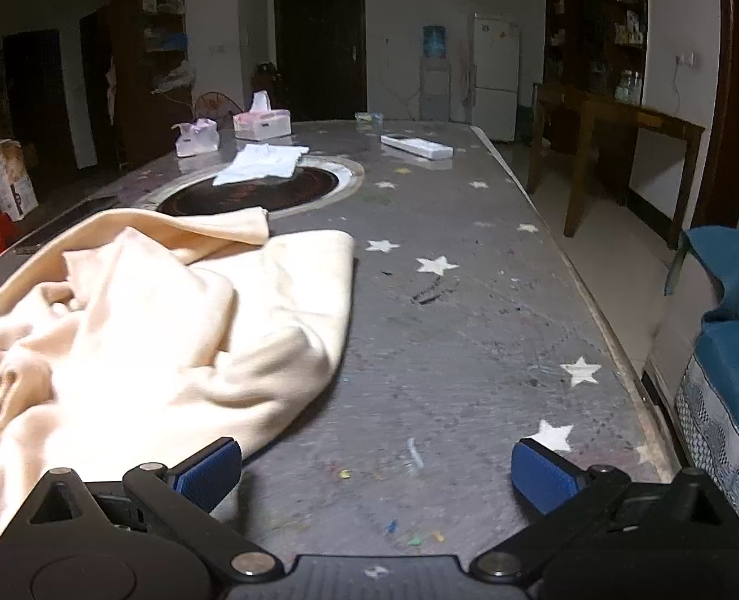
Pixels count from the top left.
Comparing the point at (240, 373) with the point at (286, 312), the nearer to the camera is the point at (240, 373).
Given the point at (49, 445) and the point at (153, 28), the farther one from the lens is the point at (153, 28).
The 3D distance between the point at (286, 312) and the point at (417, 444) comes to 0.104 meters.
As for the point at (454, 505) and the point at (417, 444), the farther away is the point at (417, 444).
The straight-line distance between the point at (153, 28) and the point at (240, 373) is 4.263 meters.
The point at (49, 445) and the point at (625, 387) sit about 0.292 meters from each other.
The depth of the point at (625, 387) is 0.194 meters.
